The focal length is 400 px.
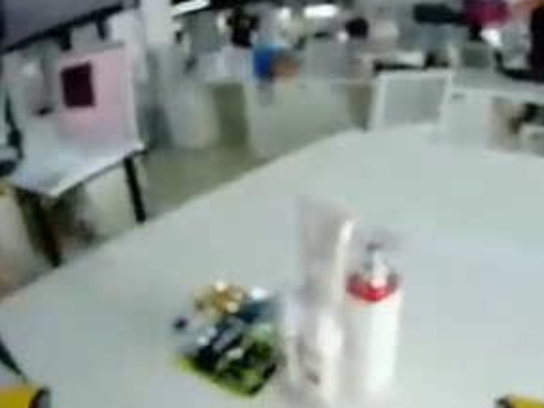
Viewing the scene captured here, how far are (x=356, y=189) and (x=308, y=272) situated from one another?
51.1 cm

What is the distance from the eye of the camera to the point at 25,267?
5.167 feet

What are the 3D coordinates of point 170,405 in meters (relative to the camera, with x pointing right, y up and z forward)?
(-0.102, -0.205, 0.362)

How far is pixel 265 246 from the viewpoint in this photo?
2.156ft

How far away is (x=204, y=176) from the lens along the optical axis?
3216mm

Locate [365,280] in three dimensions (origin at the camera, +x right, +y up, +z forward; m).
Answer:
(0.076, -0.062, 0.316)

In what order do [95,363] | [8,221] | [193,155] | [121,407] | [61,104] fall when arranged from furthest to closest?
[193,155]
[8,221]
[61,104]
[95,363]
[121,407]

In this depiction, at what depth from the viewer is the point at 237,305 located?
509 mm

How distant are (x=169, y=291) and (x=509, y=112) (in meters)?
2.833

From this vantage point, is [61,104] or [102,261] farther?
[61,104]

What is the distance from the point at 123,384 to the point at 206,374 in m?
0.096

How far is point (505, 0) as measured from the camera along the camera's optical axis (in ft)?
11.881

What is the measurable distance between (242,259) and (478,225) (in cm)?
41.3

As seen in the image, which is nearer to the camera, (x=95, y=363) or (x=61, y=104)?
(x=95, y=363)

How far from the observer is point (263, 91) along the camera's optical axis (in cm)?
298.0

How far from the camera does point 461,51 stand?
12.544 ft

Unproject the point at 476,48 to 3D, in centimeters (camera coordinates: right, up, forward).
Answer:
(223.7, 170.9, 372.8)

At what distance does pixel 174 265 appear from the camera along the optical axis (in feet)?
2.059

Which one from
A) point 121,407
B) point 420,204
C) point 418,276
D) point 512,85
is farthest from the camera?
point 512,85

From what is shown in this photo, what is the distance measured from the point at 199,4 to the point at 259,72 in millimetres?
2611

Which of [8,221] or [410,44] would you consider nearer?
[8,221]

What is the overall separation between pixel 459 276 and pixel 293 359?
303 millimetres

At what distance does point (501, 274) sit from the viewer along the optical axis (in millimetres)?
502
